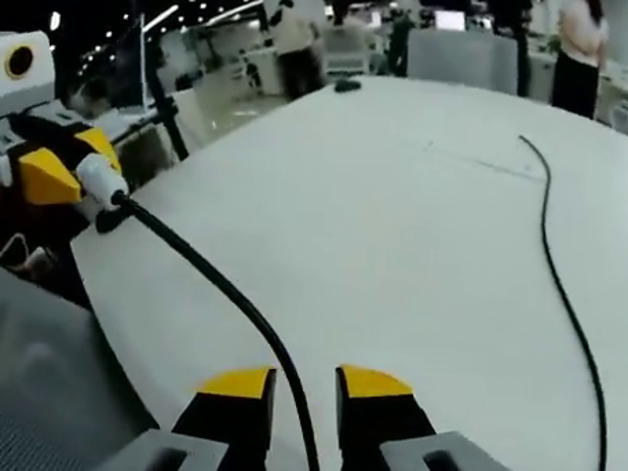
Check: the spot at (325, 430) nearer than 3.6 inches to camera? No.
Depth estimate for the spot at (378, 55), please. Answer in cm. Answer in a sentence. In this image, the depth of the spot at (378, 55) is roughly 267 centimeters.
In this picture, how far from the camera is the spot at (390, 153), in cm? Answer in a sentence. Looking through the camera, the spot at (390, 153) is about 50 centimeters away.
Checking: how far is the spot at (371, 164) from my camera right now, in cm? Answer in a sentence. Along the camera's viewing axis, the spot at (371, 164) is 48 centimeters out.
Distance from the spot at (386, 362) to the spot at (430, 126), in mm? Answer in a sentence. The distance of the spot at (430, 126) from the spot at (386, 362) is about 538 millimeters.
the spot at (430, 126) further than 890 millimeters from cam No.
